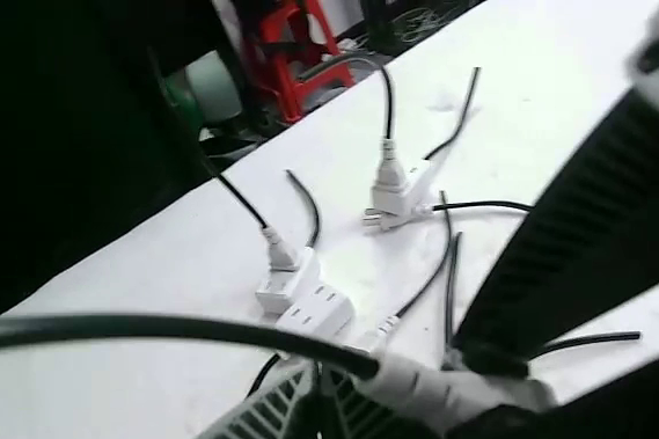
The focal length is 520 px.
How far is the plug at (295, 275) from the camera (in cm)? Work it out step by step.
Actual size: about 5.2 cm
Edge pixels: (262, 304), (316, 258)
Size in pixels = sqrt((316 - 262)^2 + (304 - 258)^2) = 71 px
Depth = focal length * actual size / size in pixels = 520 * 5.2 / 71 = 38.1 cm
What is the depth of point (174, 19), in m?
1.66
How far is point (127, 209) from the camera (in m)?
0.60
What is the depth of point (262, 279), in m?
0.40
